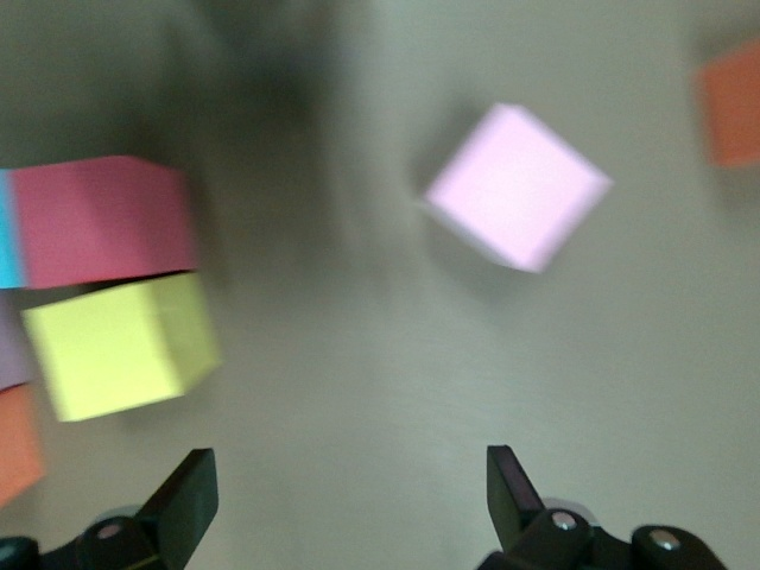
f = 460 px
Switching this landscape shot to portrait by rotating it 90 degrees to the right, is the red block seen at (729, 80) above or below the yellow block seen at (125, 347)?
below
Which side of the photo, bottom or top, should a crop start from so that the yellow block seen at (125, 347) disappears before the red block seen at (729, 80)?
bottom
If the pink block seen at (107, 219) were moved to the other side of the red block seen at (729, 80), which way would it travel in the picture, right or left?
right
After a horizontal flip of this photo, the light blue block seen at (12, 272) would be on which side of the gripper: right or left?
right
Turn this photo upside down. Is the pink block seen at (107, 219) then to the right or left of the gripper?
right
